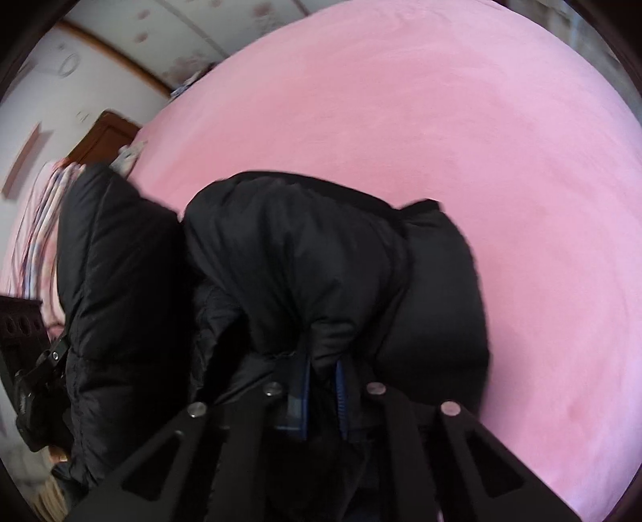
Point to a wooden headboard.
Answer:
(100, 133)

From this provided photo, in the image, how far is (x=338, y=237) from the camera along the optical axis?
0.117 metres

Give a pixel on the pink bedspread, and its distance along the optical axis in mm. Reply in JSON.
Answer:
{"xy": [502, 141], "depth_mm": 158}

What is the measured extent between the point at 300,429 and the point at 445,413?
47 millimetres

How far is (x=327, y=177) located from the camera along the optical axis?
0.795 feet

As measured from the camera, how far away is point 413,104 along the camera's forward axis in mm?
215

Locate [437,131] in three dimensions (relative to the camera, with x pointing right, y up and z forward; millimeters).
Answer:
(114, 142, 193)

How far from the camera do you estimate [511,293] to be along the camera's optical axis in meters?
0.136

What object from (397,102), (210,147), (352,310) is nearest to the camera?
(352,310)

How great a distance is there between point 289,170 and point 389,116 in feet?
0.440

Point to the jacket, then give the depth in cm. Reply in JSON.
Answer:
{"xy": [321, 261], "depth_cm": 11.3}

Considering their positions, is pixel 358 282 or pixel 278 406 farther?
pixel 358 282

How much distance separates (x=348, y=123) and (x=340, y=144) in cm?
3.7

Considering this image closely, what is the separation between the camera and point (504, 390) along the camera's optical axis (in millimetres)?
122

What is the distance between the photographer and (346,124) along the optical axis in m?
0.253

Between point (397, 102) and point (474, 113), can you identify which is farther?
point (397, 102)

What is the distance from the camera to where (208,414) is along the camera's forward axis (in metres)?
0.067

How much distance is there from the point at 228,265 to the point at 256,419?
8.3 cm

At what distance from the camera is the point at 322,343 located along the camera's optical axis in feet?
0.345

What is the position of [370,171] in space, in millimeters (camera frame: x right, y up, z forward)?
(47, 100, 219)
